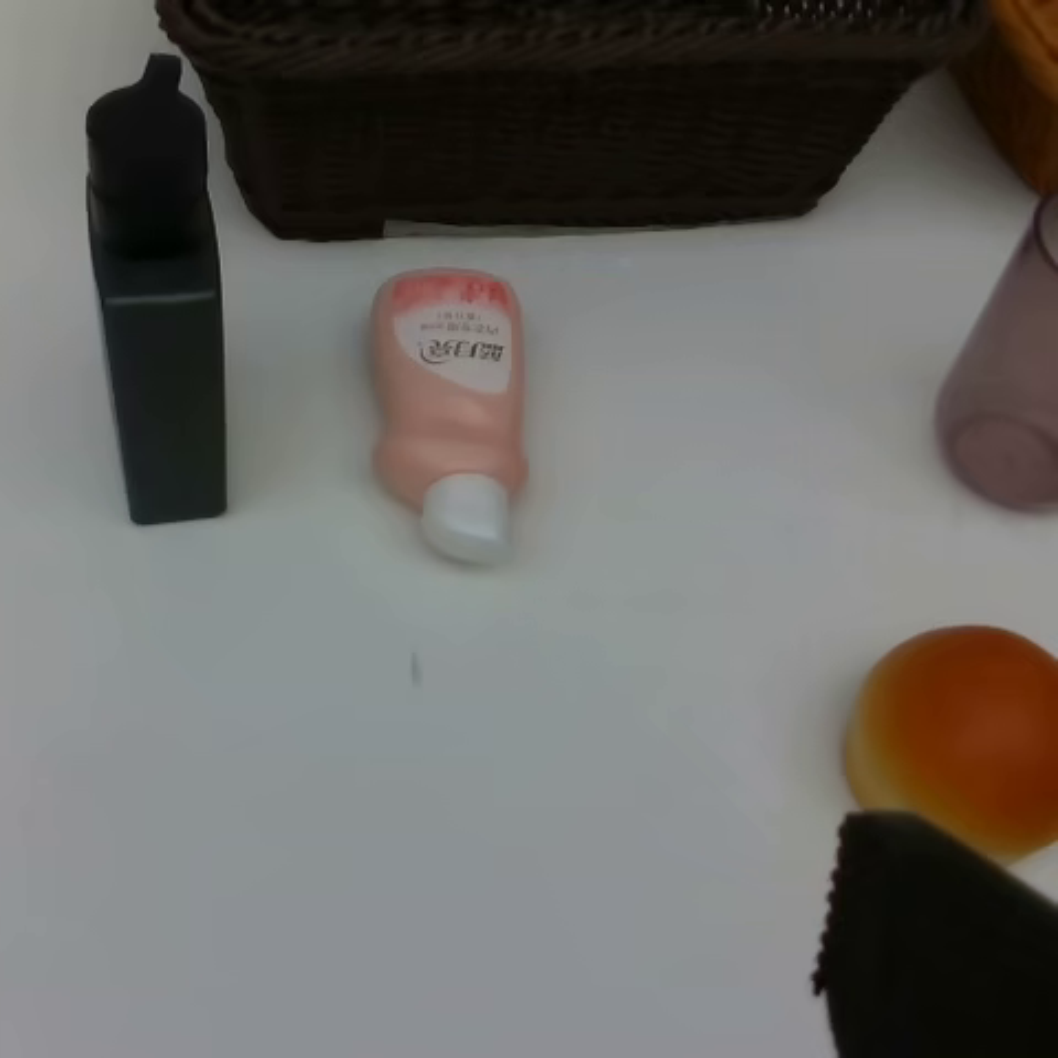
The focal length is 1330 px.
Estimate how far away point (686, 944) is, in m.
0.378
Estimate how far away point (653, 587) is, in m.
0.447
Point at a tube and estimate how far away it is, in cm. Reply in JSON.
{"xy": [448, 406], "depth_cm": 44.6}
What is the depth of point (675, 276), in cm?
53.4
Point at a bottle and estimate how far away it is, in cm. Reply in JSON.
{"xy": [159, 351], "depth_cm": 38.0}
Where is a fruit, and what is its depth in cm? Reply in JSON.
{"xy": [959, 706], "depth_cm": 36.6}
